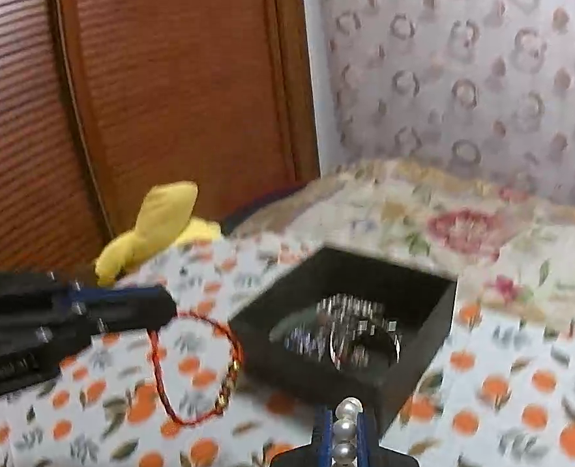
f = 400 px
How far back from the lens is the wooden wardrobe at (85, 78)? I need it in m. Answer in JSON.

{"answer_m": 0.787}

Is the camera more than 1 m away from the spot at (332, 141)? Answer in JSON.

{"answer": true}

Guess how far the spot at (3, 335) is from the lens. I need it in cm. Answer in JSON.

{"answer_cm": 12.1}

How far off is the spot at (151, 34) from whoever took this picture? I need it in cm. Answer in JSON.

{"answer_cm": 90.7}

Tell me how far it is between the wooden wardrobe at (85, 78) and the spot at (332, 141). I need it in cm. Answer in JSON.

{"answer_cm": 177.5}

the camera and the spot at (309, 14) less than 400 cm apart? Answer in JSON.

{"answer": true}

